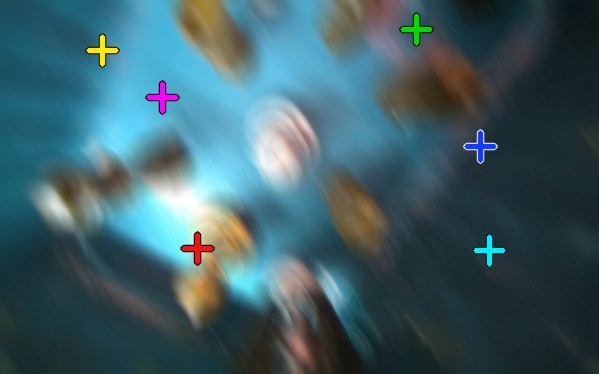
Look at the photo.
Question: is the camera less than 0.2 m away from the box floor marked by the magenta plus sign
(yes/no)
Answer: Yes

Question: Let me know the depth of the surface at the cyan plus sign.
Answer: Looks like 0.069 m.

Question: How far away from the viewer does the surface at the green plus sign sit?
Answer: That's 0.084 m.

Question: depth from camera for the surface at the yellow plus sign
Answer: I'd say 0.077 m.

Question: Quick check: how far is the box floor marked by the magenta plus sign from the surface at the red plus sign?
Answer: Roughly 0.061 m in a straight line.

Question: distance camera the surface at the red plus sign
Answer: I'd say 0.091 m.

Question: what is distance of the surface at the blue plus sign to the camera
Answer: Close to 0.087 m.

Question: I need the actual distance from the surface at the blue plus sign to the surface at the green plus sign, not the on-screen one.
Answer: roughly 0.052 m

